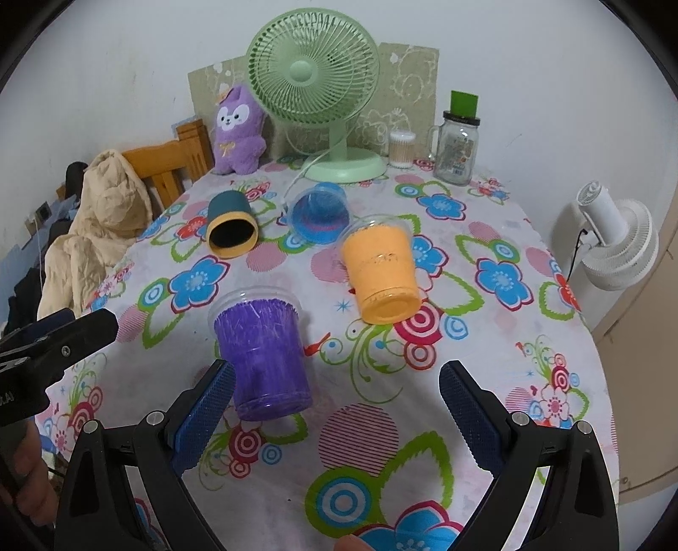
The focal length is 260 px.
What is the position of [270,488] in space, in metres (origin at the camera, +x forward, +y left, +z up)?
(0.142, 0.047, -0.141)

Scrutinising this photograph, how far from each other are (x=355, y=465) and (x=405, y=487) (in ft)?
0.131

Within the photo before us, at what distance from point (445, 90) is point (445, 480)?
2.142 ft

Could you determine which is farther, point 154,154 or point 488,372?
point 154,154

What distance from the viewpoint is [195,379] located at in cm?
20.2

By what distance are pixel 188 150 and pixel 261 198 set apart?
342 millimetres

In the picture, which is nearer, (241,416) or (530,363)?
(241,416)

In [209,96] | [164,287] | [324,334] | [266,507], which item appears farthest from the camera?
[209,96]

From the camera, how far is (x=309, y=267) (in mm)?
294

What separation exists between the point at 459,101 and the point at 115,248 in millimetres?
856

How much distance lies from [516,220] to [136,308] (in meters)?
0.594

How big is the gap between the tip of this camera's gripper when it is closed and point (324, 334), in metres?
0.104

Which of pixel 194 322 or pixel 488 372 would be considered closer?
pixel 488 372

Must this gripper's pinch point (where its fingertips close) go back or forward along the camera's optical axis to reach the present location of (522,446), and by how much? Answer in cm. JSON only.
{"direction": "back", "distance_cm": 7.9}

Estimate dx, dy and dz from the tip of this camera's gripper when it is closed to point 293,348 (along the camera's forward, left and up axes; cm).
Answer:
(4.0, 3.0, -0.2)

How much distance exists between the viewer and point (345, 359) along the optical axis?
0.705 ft

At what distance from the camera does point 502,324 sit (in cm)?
22.5

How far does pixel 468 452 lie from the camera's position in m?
0.150

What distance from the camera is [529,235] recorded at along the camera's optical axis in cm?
33.0

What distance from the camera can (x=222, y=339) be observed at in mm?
166

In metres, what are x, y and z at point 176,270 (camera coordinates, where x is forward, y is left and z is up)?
(0.308, 0.219, 0.027)

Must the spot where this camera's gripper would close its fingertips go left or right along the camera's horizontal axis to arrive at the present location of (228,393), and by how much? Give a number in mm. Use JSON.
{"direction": "left", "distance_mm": 48}

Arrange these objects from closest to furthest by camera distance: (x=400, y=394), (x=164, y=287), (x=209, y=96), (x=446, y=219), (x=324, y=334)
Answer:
1. (x=400, y=394)
2. (x=324, y=334)
3. (x=164, y=287)
4. (x=446, y=219)
5. (x=209, y=96)

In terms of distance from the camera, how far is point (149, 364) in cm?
21.0

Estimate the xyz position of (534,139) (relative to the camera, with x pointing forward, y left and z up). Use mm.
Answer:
(425, -490, 373)

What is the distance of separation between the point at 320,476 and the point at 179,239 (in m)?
0.385

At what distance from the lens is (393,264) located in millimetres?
210
